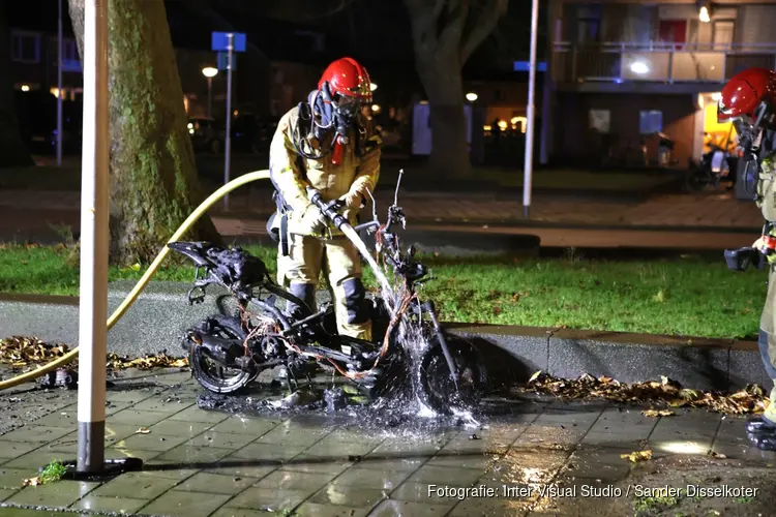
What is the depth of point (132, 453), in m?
6.09
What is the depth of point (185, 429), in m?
6.67
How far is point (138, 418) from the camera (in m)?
6.89
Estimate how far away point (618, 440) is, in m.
6.45
